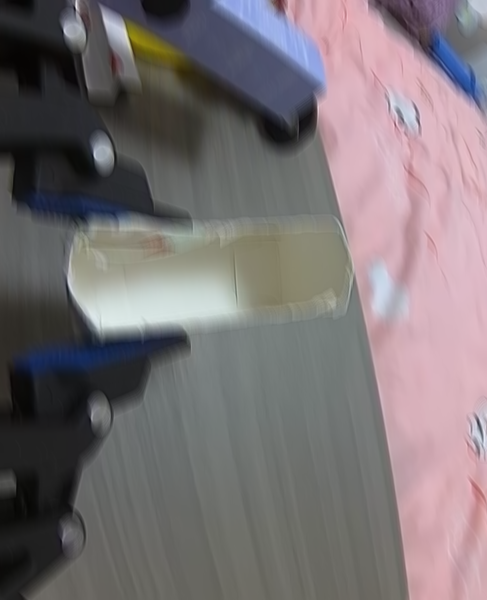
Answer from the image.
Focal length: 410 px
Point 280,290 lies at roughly 125 mm from the camera.
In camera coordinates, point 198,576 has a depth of 158 mm.
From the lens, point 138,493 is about 156 mm away.
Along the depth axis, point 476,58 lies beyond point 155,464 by 1792 mm.
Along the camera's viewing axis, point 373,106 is 570 mm out.
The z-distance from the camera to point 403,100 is 671 mm.
